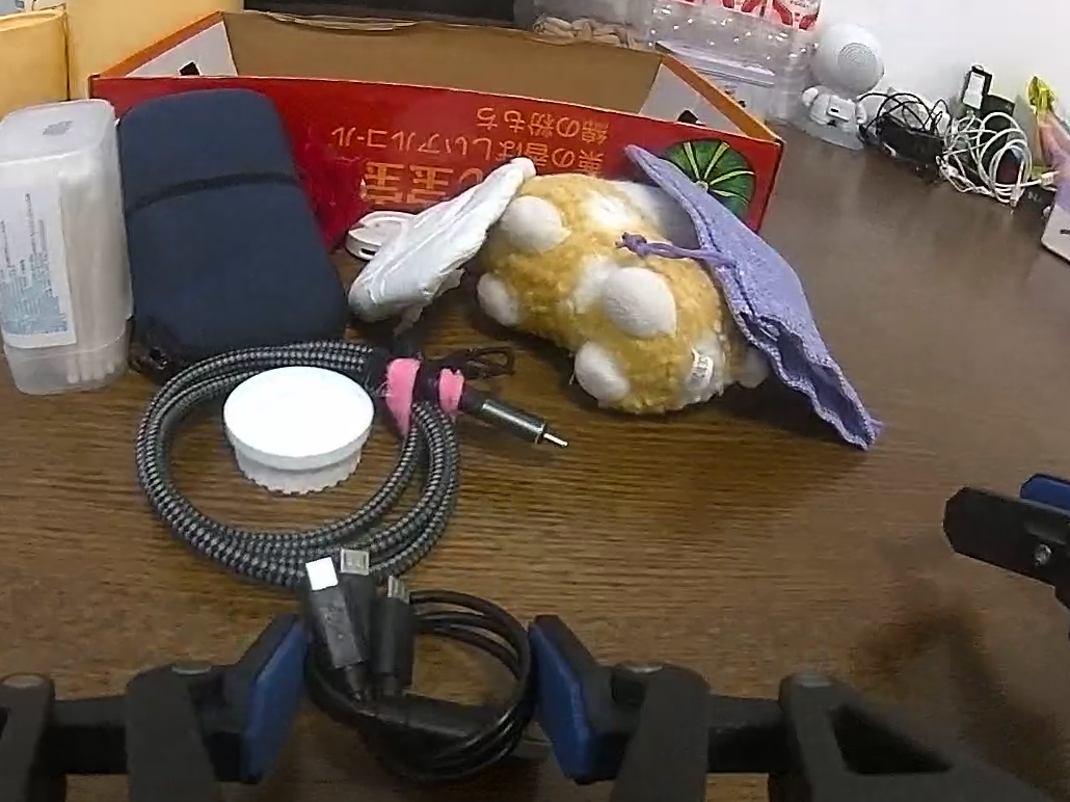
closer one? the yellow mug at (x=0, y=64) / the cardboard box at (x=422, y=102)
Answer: The cardboard box.
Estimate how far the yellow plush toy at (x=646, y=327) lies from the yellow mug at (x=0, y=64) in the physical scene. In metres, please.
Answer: Approx. 0.501 metres.
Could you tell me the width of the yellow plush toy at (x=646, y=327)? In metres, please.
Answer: Approx. 0.097 metres.
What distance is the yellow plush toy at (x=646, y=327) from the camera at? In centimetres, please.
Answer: Approx. 22.5 centimetres.
